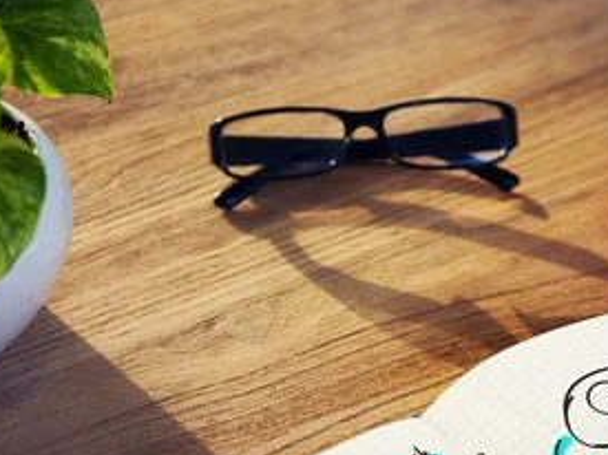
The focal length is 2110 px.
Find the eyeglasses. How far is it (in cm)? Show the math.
Position in the image: (337, 142)
Opposite edges: (211, 151), (516, 131)
Size in the image = sqrt((516 - 211)**2 + (151 - 131)**2) = 306 px
Physical size ~ 14.5 cm
Distance from the camera = focal length * physical size / size in the image = 2110 * 14.5 / 306 = 100.0 cm
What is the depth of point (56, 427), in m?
0.88
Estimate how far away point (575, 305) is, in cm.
94.2
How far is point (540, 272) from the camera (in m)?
0.96
